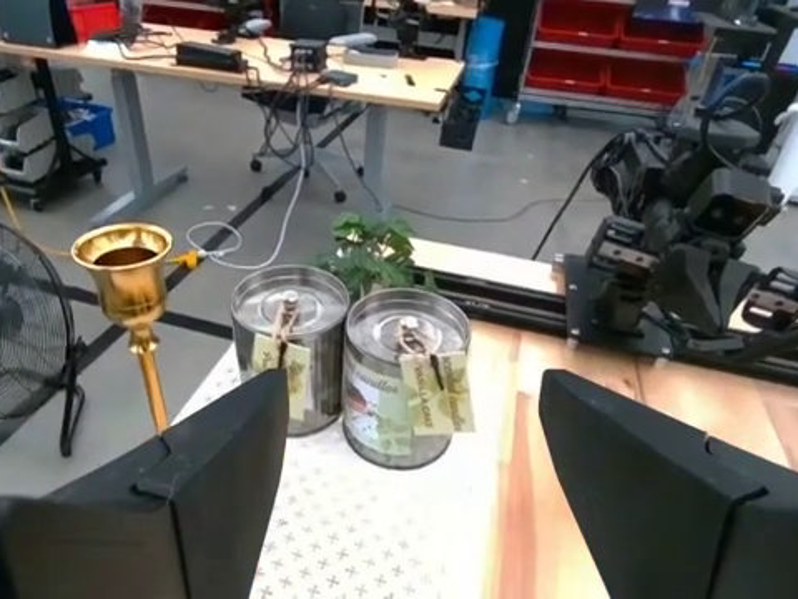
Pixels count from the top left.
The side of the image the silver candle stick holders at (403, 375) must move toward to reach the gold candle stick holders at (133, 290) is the left.
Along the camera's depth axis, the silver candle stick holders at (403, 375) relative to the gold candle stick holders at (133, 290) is farther.
